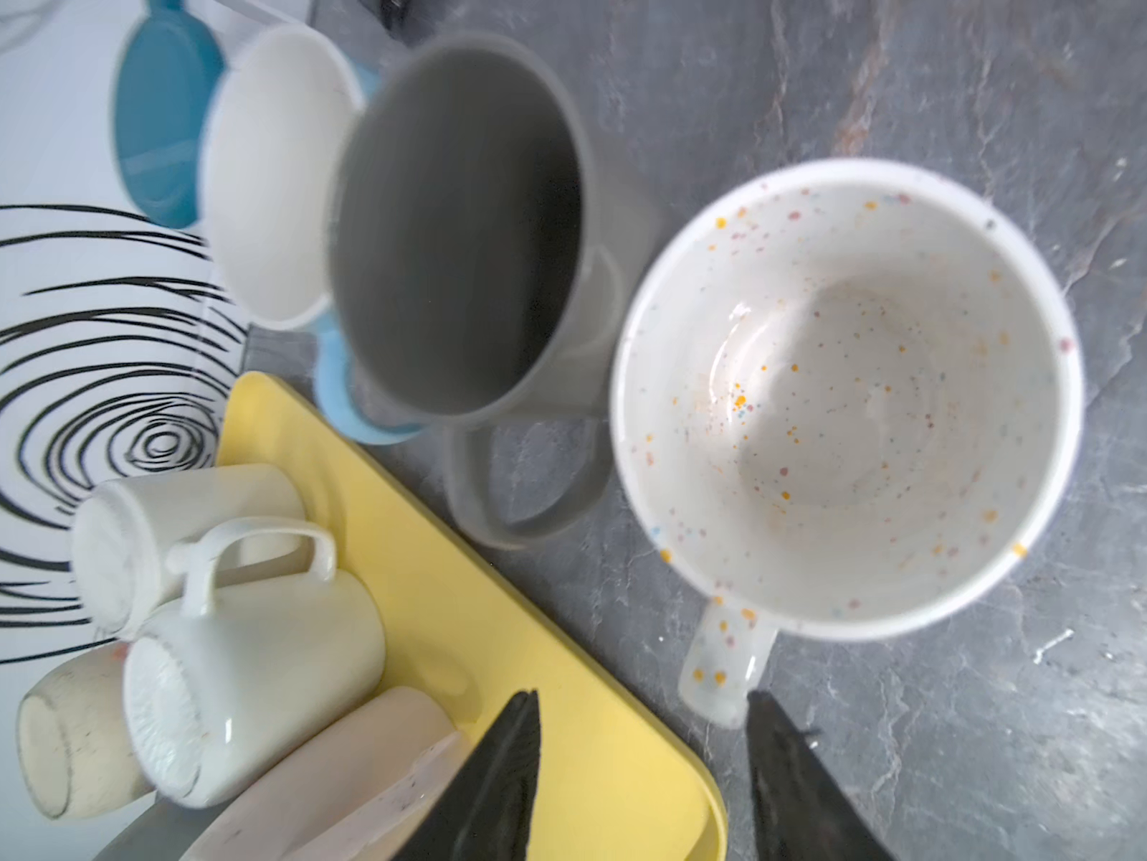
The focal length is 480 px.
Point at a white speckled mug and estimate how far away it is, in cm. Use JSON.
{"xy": [846, 384], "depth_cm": 18.0}
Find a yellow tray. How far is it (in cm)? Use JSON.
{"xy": [627, 799], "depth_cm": 22.7}
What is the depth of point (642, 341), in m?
0.113
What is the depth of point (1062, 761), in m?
0.161
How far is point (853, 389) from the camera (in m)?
0.180
